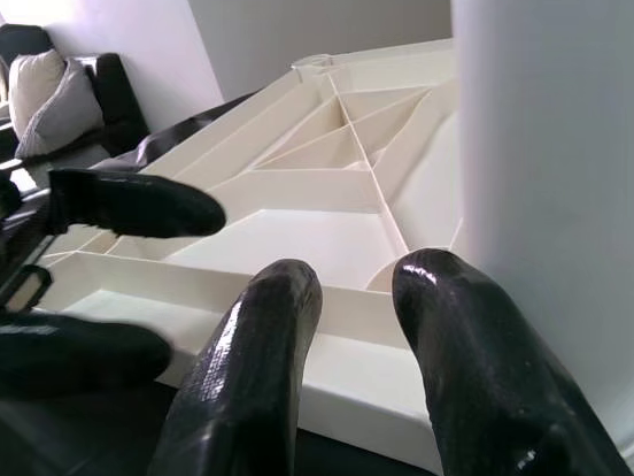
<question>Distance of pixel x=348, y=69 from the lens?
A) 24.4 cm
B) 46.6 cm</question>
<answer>B) 46.6 cm</answer>
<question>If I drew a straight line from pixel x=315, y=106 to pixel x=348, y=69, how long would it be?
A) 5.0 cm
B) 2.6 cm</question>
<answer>A) 5.0 cm</answer>
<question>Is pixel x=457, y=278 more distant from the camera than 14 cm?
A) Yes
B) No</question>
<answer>B) No</answer>
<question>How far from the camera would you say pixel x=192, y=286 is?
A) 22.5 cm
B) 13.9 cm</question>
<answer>A) 22.5 cm</answer>
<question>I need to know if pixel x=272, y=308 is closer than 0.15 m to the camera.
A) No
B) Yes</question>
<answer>B) Yes</answer>
